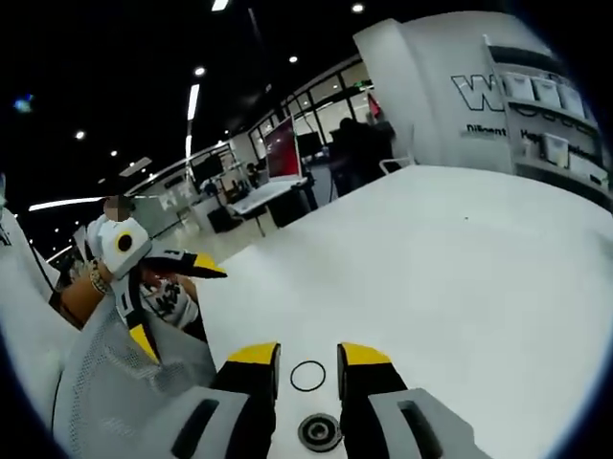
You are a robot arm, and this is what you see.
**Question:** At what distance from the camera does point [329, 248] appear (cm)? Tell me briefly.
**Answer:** Point [329, 248] lies at roughly 45.5 cm from the camera.

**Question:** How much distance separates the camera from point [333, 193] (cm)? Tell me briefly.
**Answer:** Point [333, 193] sits 203.4 cm from the camera.

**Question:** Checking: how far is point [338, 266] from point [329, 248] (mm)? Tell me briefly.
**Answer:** The estimated distance from point [329, 248] to point [338, 266] is 76 mm.

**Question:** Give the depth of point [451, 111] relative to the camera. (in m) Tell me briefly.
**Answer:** In this image, the depth of point [451, 111] is roughly 1.123 m.

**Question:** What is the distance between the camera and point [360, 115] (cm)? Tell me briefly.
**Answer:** In camera coordinates, point [360, 115] has a depth of 251.7 cm.

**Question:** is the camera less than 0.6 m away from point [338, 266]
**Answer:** Yes

